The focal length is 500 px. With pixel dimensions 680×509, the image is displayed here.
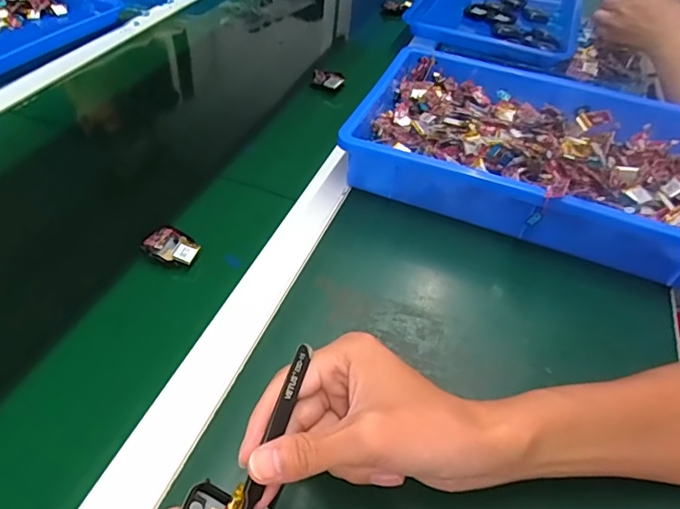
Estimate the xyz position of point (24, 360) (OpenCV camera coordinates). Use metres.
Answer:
(-0.447, 0.150, 0.669)

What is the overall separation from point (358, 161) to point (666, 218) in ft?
0.88

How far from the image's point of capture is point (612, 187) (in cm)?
48.6

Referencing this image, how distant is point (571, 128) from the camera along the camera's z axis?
535 mm

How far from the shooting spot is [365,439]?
25.7 cm

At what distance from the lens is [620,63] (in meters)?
0.77

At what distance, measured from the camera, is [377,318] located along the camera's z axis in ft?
1.35

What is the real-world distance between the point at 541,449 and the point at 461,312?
0.501ft

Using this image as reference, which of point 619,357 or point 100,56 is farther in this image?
point 100,56

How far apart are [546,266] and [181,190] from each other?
6.729 ft

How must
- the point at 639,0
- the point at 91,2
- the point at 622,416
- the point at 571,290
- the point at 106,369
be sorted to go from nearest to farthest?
the point at 622,416 < the point at 106,369 < the point at 571,290 < the point at 639,0 < the point at 91,2

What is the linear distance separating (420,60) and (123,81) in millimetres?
816

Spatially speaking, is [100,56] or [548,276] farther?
[100,56]

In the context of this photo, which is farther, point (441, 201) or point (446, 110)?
point (446, 110)

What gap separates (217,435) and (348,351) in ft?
0.36

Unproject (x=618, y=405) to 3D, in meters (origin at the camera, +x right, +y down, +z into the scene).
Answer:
(0.157, 0.086, 0.308)

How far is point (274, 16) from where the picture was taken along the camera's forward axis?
4.325 ft

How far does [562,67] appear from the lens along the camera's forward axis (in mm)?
752

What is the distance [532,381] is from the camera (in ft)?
1.27

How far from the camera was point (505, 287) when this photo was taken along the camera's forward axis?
0.46 meters

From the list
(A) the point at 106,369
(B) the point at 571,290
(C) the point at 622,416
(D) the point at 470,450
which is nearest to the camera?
(D) the point at 470,450

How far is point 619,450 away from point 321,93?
0.53 metres

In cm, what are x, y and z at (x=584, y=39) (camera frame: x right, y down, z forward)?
(37.9, -33.9, 83.3)
